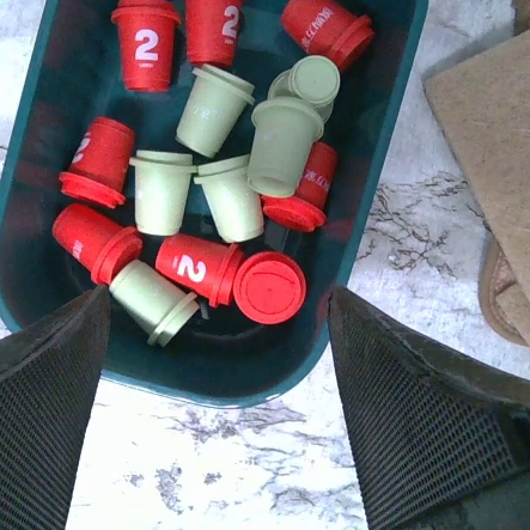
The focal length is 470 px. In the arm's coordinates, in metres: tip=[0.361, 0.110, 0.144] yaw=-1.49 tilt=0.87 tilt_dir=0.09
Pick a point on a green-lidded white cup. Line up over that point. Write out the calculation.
Green-lidded white cup: pixel (159, 308)
Where the gripper would land: (217, 280)
Error right in the picture ≈ -0.030 m
Error up in the picture ≈ -0.016 m
Picture right, in the arm's axes = (cos(yaw), sin(yaw)) = (cos(-1.49), sin(-1.49)) = (0.081, -0.997)
Picture up, in the arm's axes = (-sin(yaw), cos(yaw)) = (0.997, 0.081)
Move = error right · picture right + error up · picture up = -0.030 · (0.081, -0.997) + (-0.016) · (0.997, 0.081) = (-0.018, 0.029) m
Target = tip + move = (0.361, 0.110) + (-0.018, 0.029) = (0.343, 0.139) m
Length of the move = √((-0.018)² + 0.029²) = 0.034 m
Already lined up (within 0.02 m)? 0.034 ≥ 0.02, so no
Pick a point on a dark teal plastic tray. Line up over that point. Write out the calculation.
Dark teal plastic tray: pixel (226, 361)
Where the gripper would land: (217, 280)
Error right in the picture ≈ 0.004 m
Error up in the picture ≈ -0.045 m
Picture right, in the arm's axes = (cos(yaw), sin(yaw)) = (cos(-1.49), sin(-1.49)) = (0.081, -0.997)
Picture up, in the arm's axes = (-sin(yaw), cos(yaw)) = (0.997, 0.081)
Move = error right · picture right + error up · picture up = 0.004 · (0.081, -0.997) + (-0.045) · (0.997, 0.081) = (-0.045, -0.008) m
Target = tip + move = (0.361, 0.110) + (-0.045, -0.008) = (0.316, 0.102) m
Length of the move = √((-0.045)² + (-0.008)²) = 0.046 m
Already lined up (within 0.02 m)? 0.046 ≥ 0.02, so no
